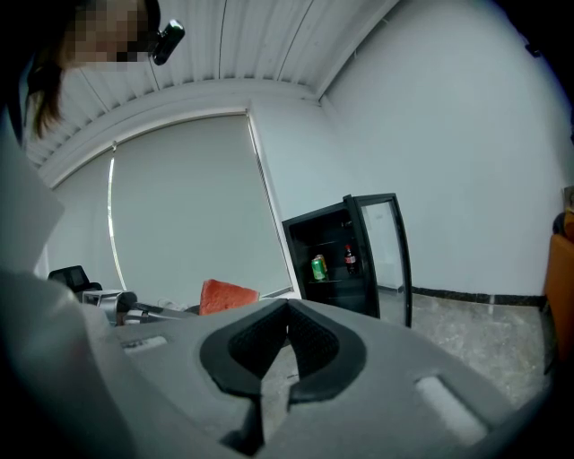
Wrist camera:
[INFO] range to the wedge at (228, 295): 14.3 centimetres.
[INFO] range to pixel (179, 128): 106.2 centimetres.
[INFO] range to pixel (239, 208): 121.4 centimetres.
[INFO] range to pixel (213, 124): 119.9 centimetres.
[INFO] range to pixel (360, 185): 144.8 centimetres.
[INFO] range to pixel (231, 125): 127.4 centimetres.
